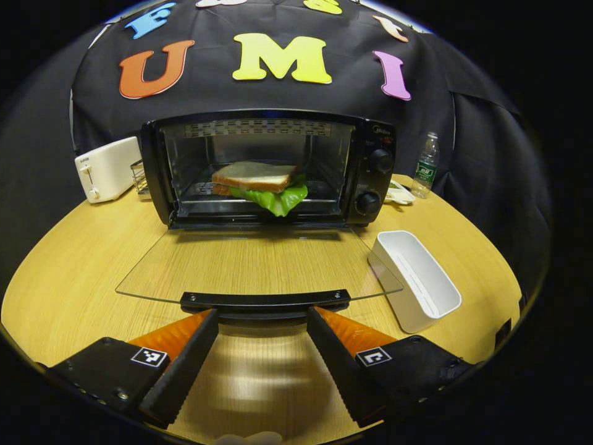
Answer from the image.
From the look of it, the spot at (362, 93) is 54 cm from the camera.
The picture puts the spot at (229, 84) at a depth of 45 cm.
The camera's distance to the spot at (339, 177) is greater than its distance to the spot at (189, 305) by 15 cm.
Between the spot at (323, 326) and the spot at (306, 106), the nearer to the camera turns out to be the spot at (323, 326).
